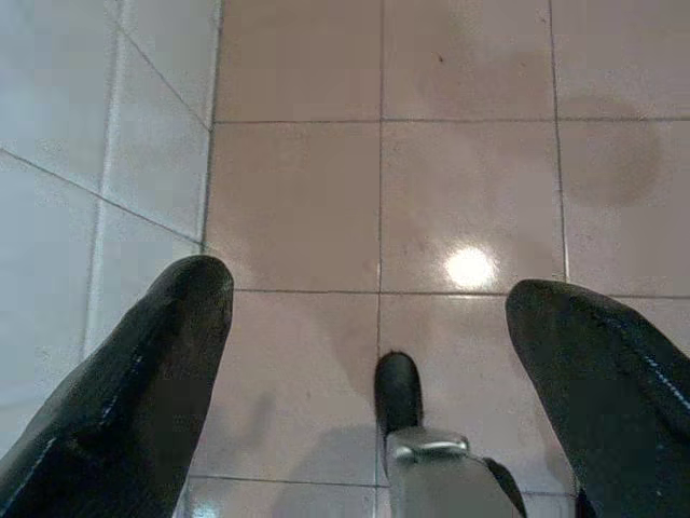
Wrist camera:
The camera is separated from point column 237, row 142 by seventy-seven centimetres.
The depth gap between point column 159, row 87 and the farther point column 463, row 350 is thirteen centimetres.
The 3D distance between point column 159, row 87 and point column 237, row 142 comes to twenty-one centimetres.
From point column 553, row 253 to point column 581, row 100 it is twenty-seven centimetres.
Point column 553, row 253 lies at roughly seventy-one centimetres from the camera.
